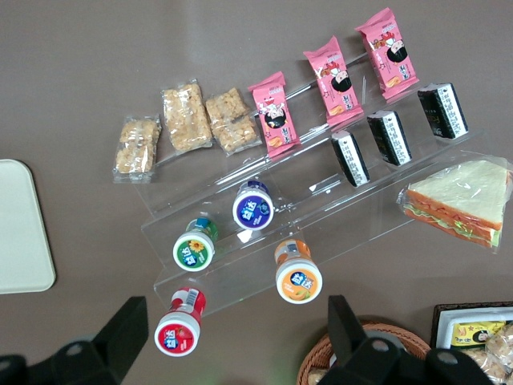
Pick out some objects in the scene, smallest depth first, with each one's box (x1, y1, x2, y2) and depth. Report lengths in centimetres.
1. wrapped sandwich: [398, 156, 511, 252], 35.6 cm
2. orange labeled bottle: [274, 239, 322, 304], 36.9 cm
3. pink snack package: [356, 8, 418, 100], 46.5 cm
4. pink snack package: [304, 36, 363, 127], 47.1 cm
5. pink snack package: [248, 71, 300, 157], 48.0 cm
6. clear acrylic display stand: [135, 55, 483, 315], 58.8 cm
7. white tray: [0, 160, 55, 294], 60.8 cm
8. yellow snack package: [451, 321, 507, 349], 61.2 cm
9. brown wicker basket: [297, 322, 430, 385], 62.9 cm

